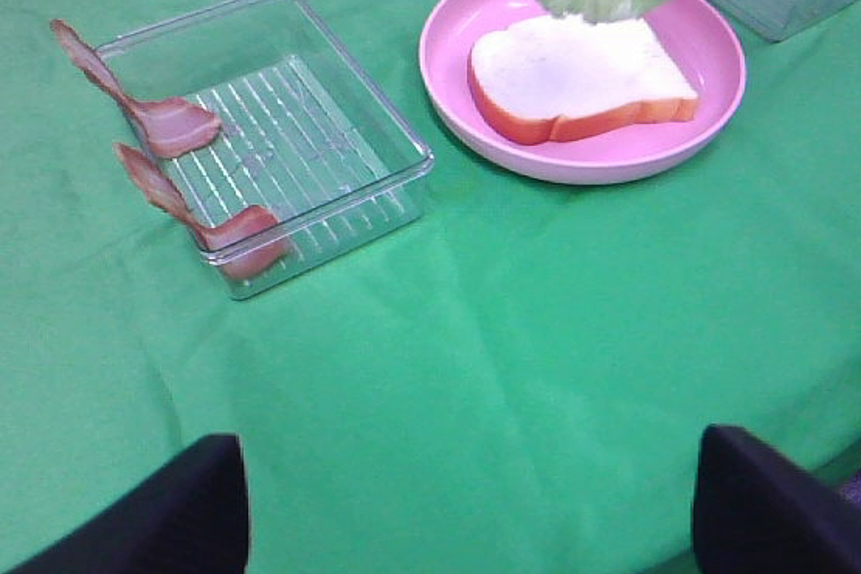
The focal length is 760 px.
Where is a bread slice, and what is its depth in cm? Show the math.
Pixel: (549, 76)
Edges: (472, 93), (670, 58)
Size in the image = sqrt((670 - 472)**2 + (93 - 58)**2) = 201 px
True size ~ 13.3 cm
Depth = focal length * true size / size in the image = 760 * 13.3 / 201 = 50.3 cm
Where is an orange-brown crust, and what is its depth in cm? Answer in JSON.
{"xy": [525, 131], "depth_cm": 47.4}
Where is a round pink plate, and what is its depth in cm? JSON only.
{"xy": [483, 5], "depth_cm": 54.5}
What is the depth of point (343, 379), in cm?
39.1
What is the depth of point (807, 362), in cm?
40.4
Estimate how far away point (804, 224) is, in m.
0.455
